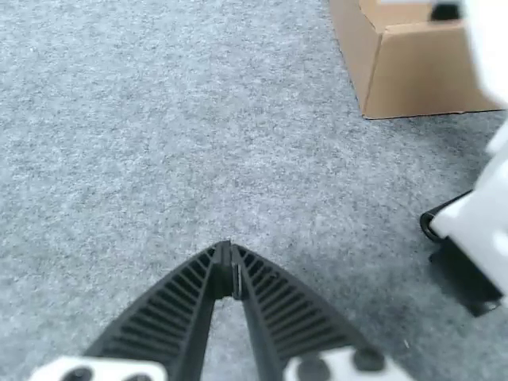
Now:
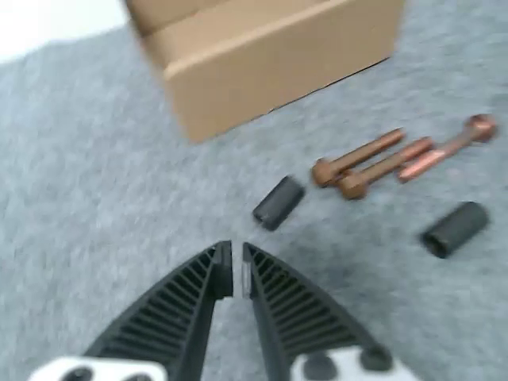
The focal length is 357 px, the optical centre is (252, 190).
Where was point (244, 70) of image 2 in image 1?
[468, 55]
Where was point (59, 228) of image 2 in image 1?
[209, 154]
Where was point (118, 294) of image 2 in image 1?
[253, 239]
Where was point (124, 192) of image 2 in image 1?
[279, 142]
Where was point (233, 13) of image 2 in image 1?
out of view
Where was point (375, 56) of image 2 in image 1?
out of view
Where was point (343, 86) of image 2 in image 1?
out of view
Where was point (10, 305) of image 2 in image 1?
[146, 207]
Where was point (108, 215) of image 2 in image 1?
[259, 158]
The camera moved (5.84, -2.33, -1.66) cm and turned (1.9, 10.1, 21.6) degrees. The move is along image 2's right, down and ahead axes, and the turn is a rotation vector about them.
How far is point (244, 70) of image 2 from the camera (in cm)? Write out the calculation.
In image 1: (468, 55)
Lens distortion: small
Corrected for the turn = (468, 55) rotated by (-1.9, -10.1, -21.6) degrees = (333, 24)
Parallax in x = 333 - 244 = 89 px
Pixels from centre = 333 - 252 = 81 px
Depth = (focal length * move right - pixels from centre * move ahead) / parallax = (357 * 5.84 - 81 * (-1.66)) / 89 = (2084.88 - (-134.46)) / 89 = 2219.34 / 89 = 24.9 cm
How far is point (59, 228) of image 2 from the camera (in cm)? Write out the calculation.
In image 1: (209, 154)
Lens distortion: small
Corrected for the turn = (209, 154) rotated by (-1.9, -10.1, -21.6) degrees = (136, 196)
Parallax in x = 136 - 59 = 77 px
Pixels from centre = 136 - 252 = -116 px
Depth = (focal length * move right - pixels from centre * move ahead) / parallax = (357 * 5.84 - (-116) * (-1.66)) / 77 = (2084.88 - 192.56) / 77 = 1892.32 / 77 = 24.6 cm
